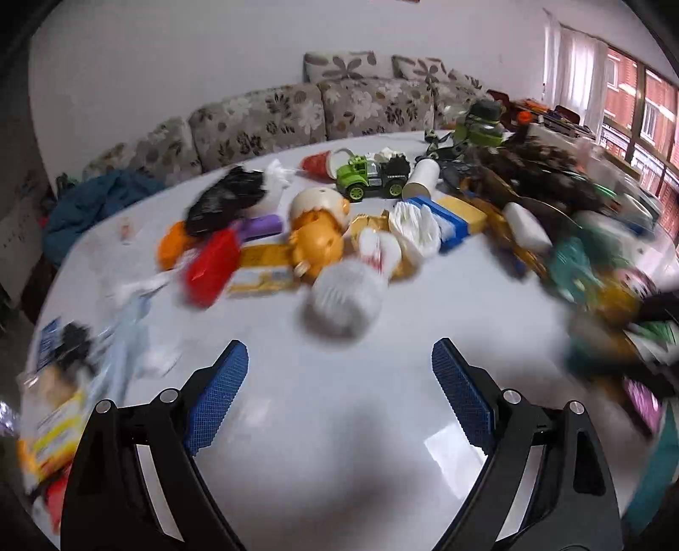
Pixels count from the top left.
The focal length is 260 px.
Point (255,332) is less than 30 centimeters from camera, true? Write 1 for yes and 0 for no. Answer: 1
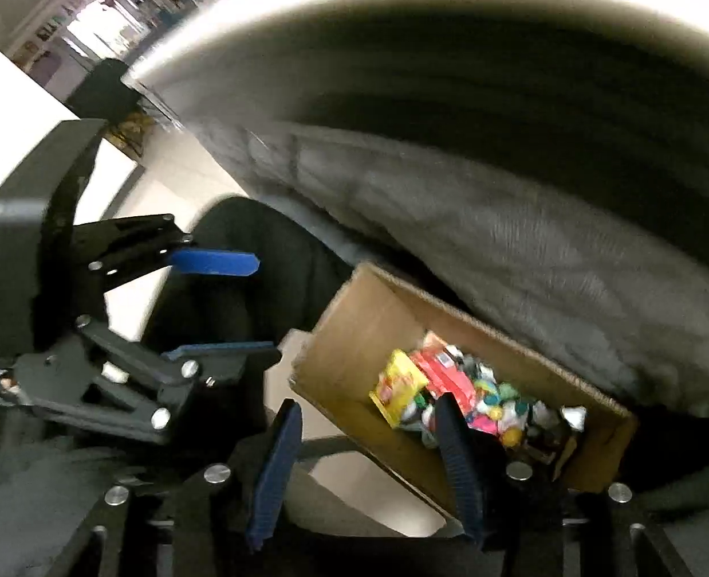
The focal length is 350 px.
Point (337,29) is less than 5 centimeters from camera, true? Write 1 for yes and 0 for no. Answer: 0
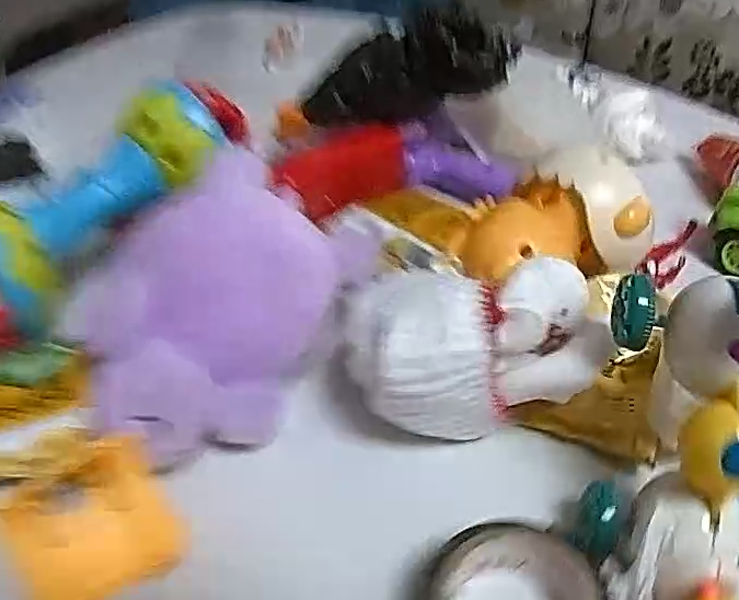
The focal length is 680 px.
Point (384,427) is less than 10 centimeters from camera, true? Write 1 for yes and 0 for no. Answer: 0
